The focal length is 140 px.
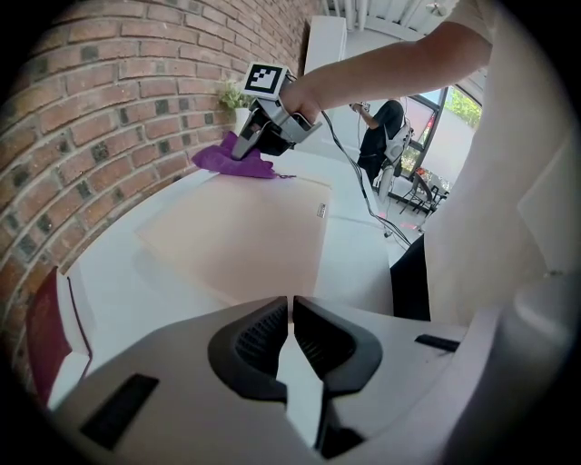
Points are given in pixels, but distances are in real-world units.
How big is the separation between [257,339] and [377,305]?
7.47 inches

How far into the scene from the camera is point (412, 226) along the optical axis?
1847 mm

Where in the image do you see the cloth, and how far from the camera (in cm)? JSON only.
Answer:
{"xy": [234, 159], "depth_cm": 25.6}

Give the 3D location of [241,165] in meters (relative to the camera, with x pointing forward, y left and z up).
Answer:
(0.262, 0.106, 0.137)

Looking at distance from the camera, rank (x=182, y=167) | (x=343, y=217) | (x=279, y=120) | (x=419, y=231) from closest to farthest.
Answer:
(x=279, y=120), (x=343, y=217), (x=182, y=167), (x=419, y=231)

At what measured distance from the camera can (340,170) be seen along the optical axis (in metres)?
0.604

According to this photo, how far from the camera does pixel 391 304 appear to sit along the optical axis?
0.175 metres

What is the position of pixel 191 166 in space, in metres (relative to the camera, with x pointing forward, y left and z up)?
(0.406, 0.364, 0.235)

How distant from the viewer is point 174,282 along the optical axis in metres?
0.155

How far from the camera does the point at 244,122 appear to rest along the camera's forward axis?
1.512ft

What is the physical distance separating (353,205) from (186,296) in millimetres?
420

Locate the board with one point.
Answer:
(241, 241)

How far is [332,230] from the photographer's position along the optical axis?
0.924 ft

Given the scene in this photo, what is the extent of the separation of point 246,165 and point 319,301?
0.910 ft

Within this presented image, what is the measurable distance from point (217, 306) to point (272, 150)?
11.84 inches

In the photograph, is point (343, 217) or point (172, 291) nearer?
point (172, 291)

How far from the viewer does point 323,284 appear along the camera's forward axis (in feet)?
0.631

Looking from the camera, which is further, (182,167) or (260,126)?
(182,167)

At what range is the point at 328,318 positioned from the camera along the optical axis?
0.071 metres
